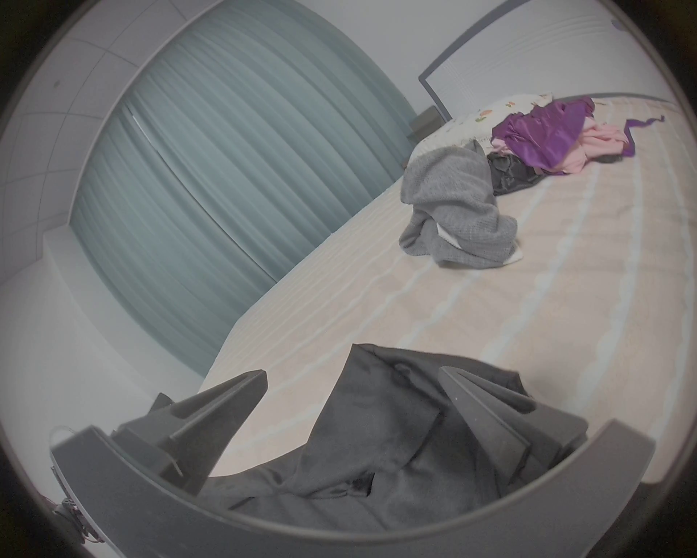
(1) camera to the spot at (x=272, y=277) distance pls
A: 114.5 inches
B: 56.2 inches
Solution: B
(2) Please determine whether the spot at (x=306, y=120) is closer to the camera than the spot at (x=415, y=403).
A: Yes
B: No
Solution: B
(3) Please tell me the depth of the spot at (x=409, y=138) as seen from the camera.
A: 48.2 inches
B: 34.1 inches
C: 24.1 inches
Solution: A
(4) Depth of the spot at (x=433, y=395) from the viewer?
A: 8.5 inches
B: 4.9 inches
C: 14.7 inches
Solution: B
